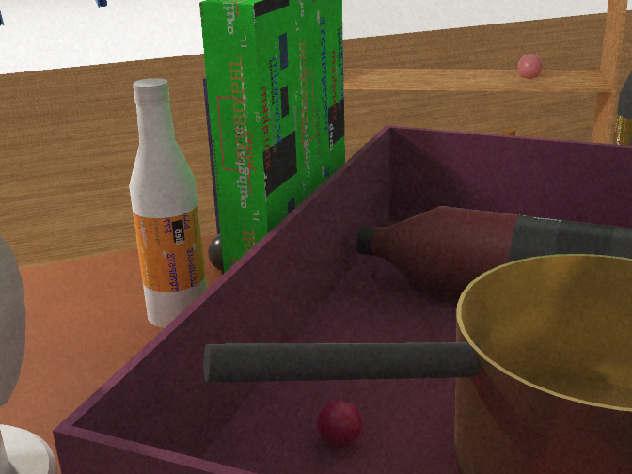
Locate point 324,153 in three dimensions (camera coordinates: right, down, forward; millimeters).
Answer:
(9, -88, 840)

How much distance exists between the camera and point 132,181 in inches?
28.15

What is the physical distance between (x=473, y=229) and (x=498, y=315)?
14.7cm

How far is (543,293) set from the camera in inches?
24.40

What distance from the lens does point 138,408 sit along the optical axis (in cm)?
49.7

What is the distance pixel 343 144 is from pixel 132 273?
27.4 centimetres

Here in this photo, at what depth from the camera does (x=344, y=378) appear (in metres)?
0.473

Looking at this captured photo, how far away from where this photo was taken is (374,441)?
0.593 meters

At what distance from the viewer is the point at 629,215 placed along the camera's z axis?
0.860 metres

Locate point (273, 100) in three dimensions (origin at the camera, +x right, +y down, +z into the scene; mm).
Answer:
(-38, -123, 710)

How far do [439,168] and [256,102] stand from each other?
309 mm

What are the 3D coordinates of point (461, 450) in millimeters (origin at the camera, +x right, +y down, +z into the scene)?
(101, 148, 548)

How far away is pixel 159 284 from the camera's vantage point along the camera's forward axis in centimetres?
74.0

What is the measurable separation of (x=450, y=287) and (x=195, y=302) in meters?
0.292

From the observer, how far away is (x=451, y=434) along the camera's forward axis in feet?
1.958

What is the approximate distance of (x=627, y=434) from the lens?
0.439 m
